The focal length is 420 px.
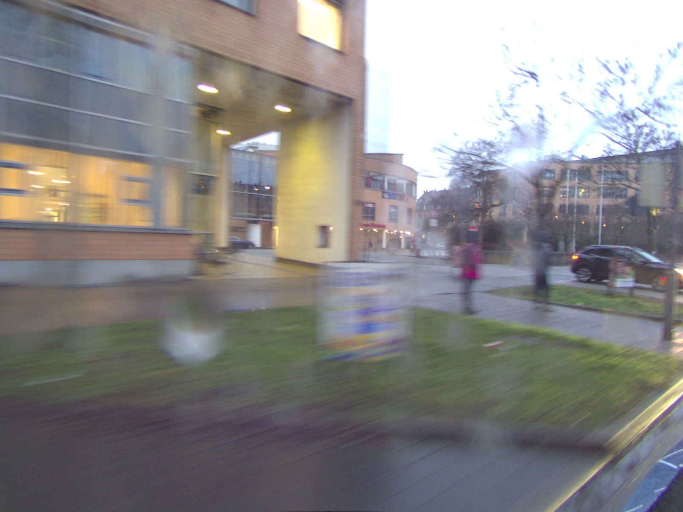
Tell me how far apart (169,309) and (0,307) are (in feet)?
8.69

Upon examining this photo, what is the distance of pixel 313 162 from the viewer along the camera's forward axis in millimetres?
18129

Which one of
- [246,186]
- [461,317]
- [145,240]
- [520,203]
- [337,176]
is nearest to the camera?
[461,317]

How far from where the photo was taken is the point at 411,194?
6744cm

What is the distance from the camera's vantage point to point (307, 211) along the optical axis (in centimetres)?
1847

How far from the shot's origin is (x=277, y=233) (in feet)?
66.4

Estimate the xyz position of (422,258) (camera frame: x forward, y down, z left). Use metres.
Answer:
(29.73, 0.19, -5.66)

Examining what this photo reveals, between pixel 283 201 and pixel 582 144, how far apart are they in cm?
1250

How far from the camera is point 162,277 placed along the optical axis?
1162 centimetres

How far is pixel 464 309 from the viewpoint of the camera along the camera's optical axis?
9206 millimetres

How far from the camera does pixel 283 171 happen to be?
19849 millimetres

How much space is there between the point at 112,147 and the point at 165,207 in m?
1.94

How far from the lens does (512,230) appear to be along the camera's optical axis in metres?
38.2

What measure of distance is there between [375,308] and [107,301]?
519 centimetres

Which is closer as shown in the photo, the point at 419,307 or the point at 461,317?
the point at 461,317

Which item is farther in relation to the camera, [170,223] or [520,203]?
[520,203]

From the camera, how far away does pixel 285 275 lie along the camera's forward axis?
46.7 ft

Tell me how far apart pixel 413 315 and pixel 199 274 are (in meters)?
7.79

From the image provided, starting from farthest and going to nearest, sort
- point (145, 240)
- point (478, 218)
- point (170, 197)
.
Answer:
point (478, 218), point (170, 197), point (145, 240)

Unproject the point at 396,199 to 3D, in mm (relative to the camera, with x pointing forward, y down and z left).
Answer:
(63306, -8055, -8157)

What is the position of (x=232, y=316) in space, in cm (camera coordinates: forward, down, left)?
(702, 97, 181)

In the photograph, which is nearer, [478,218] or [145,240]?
[145,240]

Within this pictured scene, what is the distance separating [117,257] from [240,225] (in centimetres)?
4935
